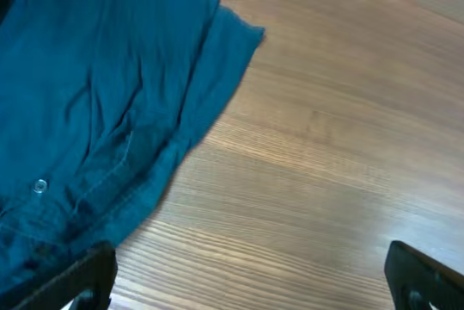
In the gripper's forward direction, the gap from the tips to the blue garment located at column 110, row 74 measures 29 centimeters.
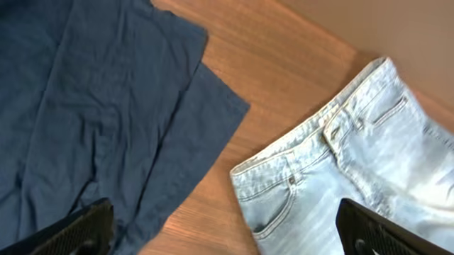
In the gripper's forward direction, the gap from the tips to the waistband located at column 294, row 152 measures 23 centimeters.
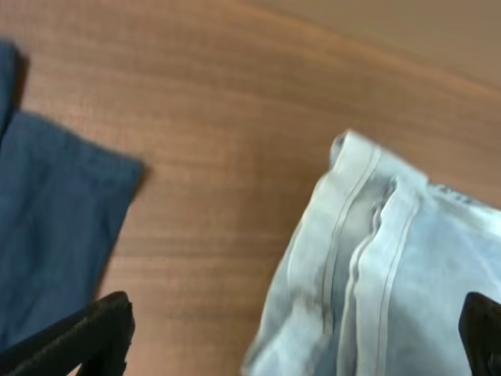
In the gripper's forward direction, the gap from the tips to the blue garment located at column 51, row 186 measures 12 centimeters.
